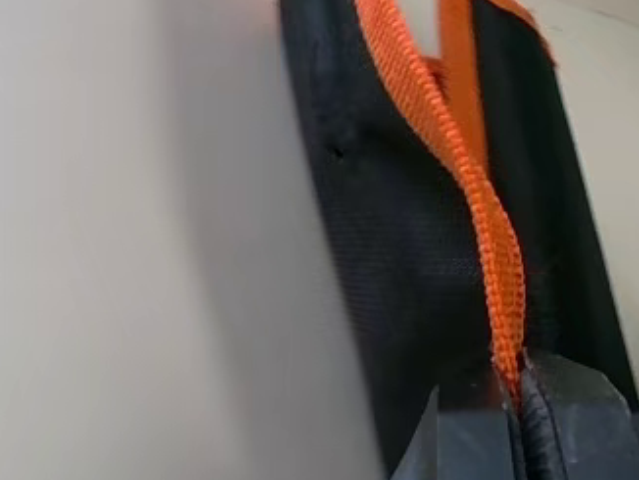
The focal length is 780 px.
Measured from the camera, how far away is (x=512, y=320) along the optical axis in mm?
91

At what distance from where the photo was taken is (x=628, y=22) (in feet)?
1.18

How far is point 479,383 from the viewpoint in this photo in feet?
0.26

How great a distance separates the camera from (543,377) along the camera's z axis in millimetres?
77

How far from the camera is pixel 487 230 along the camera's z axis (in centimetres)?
9.8

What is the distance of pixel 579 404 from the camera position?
7.1 centimetres

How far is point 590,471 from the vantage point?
63 millimetres

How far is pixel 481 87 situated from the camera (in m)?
0.17

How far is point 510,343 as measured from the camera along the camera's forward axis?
87 mm

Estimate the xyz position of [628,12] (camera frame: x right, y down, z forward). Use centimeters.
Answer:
(15.0, -11.1, 36.7)
